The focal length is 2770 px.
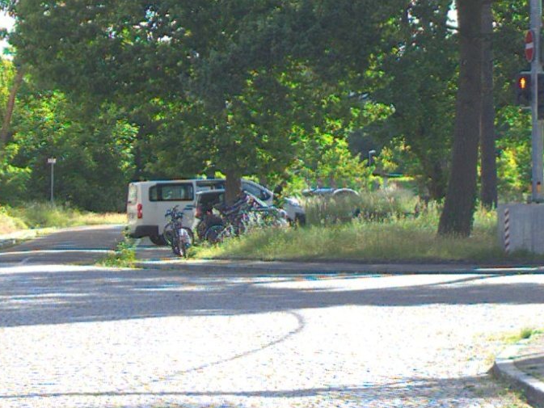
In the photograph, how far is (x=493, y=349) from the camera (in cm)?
2635

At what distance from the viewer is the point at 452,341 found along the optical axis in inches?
1067

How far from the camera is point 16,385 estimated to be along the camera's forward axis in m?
21.2

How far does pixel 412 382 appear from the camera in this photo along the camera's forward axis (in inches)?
865

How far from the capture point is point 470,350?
26.1 meters

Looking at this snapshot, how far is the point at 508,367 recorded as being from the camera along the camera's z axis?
23.9 meters

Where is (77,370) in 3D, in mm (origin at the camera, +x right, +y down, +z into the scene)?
(-1620, 1379, 23021)

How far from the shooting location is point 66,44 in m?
70.7

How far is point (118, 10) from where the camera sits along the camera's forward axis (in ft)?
233

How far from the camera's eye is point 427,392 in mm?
20608
